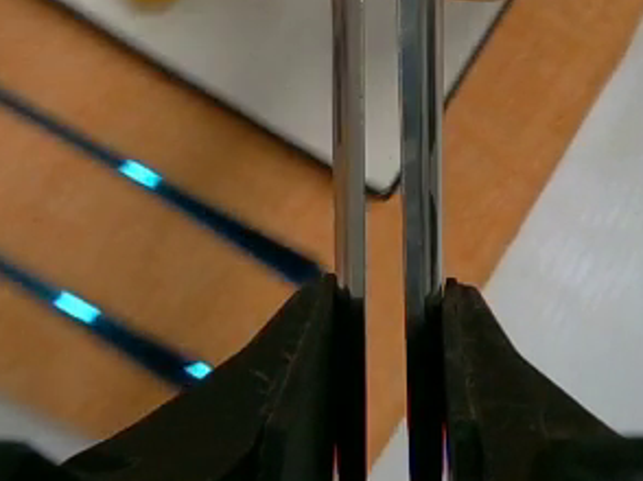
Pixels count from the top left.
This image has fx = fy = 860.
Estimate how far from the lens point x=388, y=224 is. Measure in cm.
I'd say 29.7 cm.
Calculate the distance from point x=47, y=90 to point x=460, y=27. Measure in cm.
13.5 cm
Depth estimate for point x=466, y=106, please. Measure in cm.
29.7 cm from the camera.
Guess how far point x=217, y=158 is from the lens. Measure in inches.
The camera is 11.5 in from point x=217, y=158.
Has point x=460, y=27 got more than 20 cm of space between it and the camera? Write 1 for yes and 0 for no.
1
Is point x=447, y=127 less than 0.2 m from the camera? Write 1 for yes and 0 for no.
0
